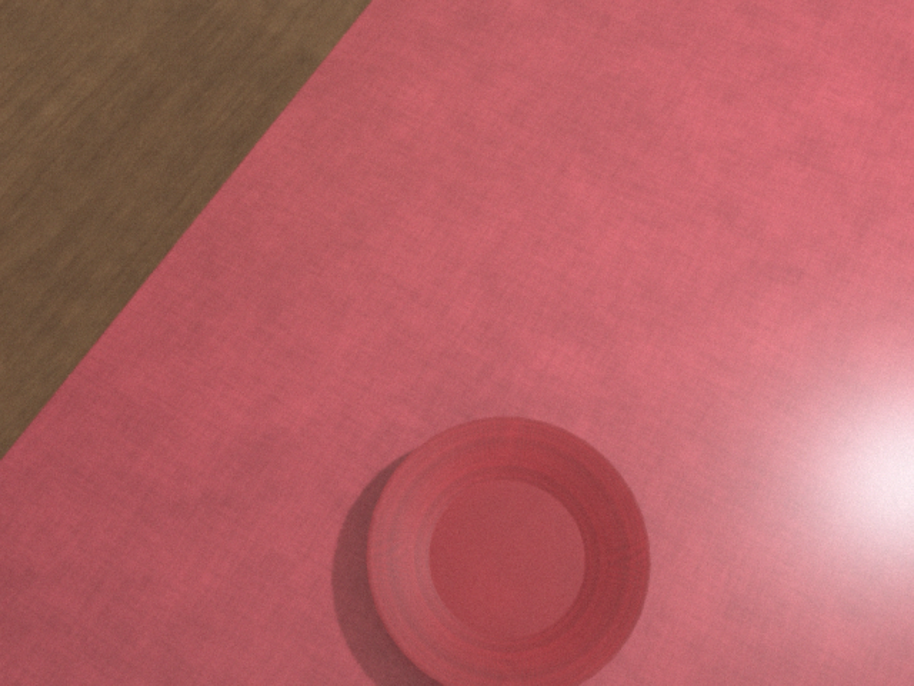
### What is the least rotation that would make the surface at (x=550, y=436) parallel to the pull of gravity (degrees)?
60

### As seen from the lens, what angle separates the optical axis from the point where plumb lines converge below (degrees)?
25

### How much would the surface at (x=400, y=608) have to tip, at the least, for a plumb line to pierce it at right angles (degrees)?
31

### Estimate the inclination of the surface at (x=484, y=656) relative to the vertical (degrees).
62

